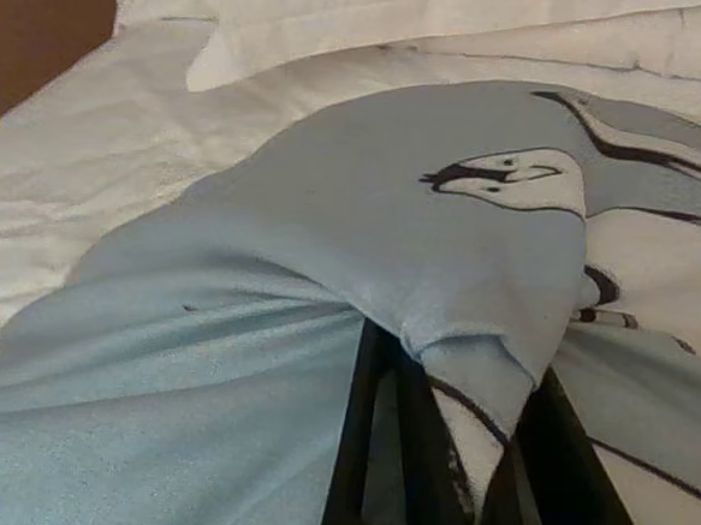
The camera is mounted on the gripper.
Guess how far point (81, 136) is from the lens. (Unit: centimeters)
Its depth is about 94.8 centimeters.
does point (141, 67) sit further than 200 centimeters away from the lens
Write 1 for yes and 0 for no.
0
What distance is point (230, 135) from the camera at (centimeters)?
Around 92.9 centimeters.
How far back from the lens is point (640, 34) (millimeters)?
Looks like 942 millimeters.
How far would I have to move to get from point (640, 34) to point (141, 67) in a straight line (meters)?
Best guess: 0.635 meters.
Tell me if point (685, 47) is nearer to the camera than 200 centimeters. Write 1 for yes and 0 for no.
1
